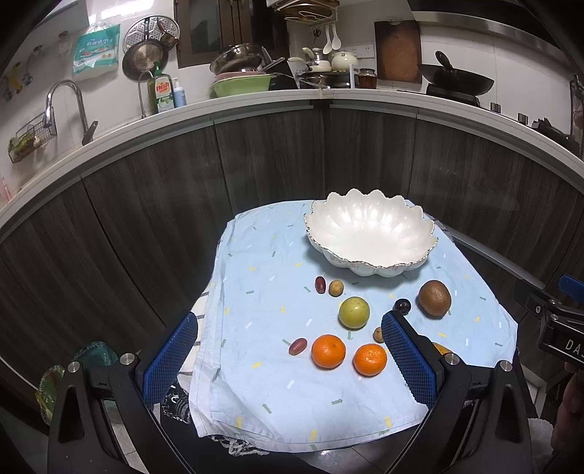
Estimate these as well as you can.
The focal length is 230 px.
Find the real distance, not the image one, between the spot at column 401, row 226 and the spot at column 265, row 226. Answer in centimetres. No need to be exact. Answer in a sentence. The spot at column 265, row 226 lies at a distance from the spot at column 401, row 226 of about 34 cm.
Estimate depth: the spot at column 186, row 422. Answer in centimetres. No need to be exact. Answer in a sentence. The estimated depth of the spot at column 186, row 422 from the camera is 20 cm.
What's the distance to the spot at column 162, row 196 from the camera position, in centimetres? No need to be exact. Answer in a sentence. The z-distance from the camera to the spot at column 162, row 196 is 53 cm.
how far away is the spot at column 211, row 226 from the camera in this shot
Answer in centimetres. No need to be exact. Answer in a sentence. The spot at column 211, row 226 appears at a camera distance of 68 cm.
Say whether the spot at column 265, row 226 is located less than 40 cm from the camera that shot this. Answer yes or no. no
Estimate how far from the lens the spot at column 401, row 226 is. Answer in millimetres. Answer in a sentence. The spot at column 401, row 226 lies at roughly 487 mm from the camera.
